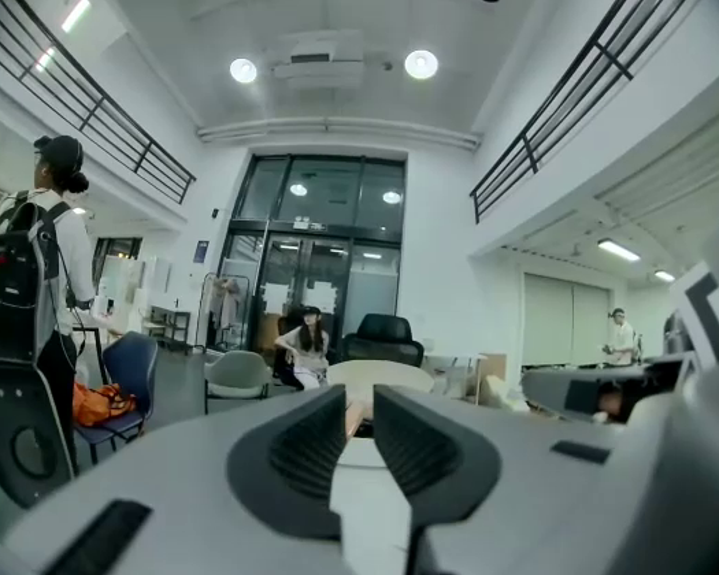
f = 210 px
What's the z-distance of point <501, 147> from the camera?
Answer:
245 centimeters
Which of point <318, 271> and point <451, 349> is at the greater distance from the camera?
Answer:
point <318, 271>
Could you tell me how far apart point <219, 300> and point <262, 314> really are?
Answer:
76 centimeters
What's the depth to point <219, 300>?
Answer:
306 centimeters
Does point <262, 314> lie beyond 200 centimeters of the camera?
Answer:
yep
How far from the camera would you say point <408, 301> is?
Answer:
315 centimeters
